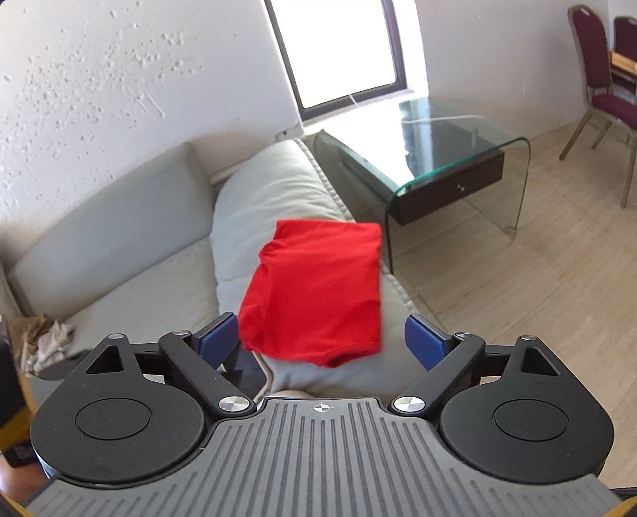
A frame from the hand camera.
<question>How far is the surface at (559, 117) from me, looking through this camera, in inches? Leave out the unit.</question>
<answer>51.3</answer>
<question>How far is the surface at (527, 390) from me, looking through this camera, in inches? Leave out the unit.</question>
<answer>2.2</answer>
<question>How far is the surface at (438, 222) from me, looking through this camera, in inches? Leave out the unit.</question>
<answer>43.6</answer>
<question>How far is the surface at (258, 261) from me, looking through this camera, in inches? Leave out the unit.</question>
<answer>21.4</answer>
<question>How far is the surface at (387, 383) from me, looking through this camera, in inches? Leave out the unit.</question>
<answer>14.3</answer>
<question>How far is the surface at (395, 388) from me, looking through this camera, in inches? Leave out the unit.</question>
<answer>14.3</answer>
